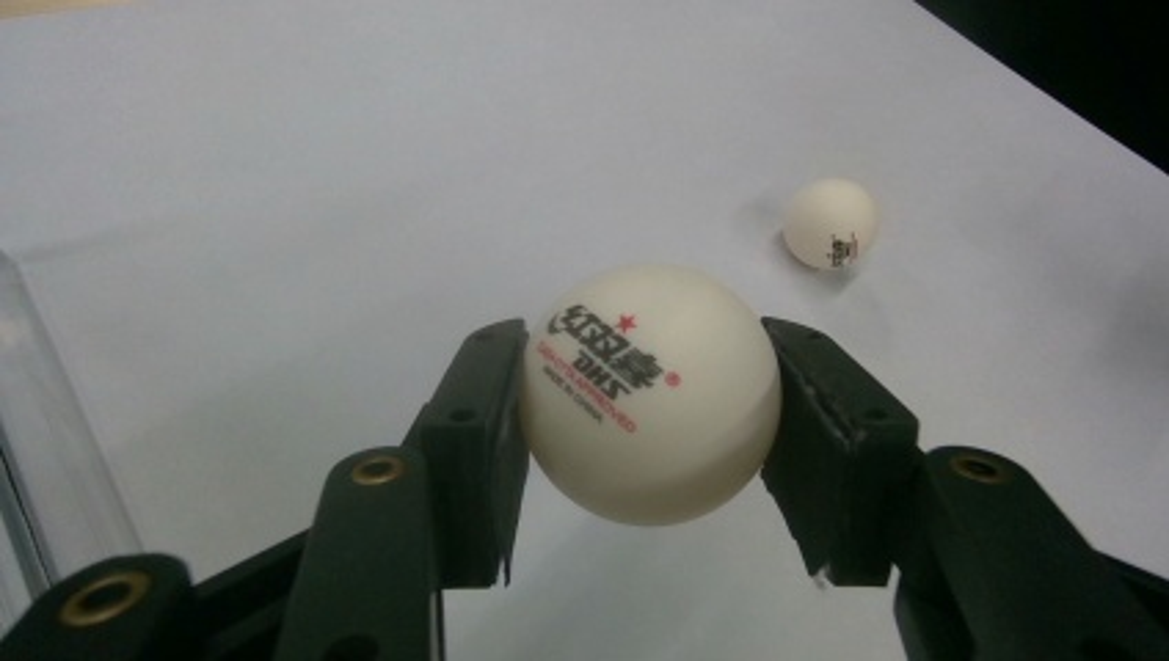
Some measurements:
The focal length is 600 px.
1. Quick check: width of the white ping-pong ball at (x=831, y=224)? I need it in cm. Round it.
Probably around 4 centimeters.
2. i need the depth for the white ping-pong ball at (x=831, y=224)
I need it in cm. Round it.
I'd estimate 25 centimeters.
